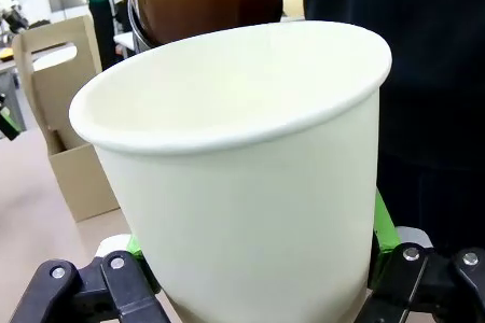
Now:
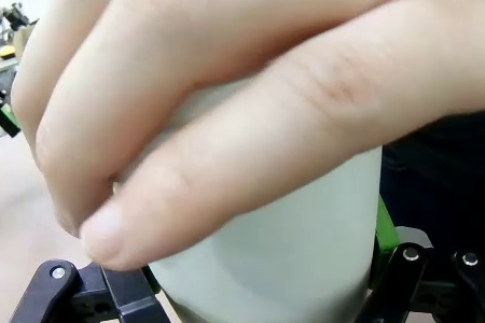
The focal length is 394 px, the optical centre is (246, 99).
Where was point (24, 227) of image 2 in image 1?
[22, 230]
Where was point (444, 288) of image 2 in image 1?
on the gripper
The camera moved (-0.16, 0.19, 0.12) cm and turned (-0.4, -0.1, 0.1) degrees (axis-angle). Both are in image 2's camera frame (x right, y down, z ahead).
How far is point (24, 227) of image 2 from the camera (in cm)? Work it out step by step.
Same point in image 1: (22, 230)
Lens distortion: too large to triangulate
Depth ≈ 41.1 cm
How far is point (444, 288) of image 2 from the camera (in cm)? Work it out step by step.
Same point in image 1: it moves with the camera, so can't triangulate
Depth ≈ 8.5 cm
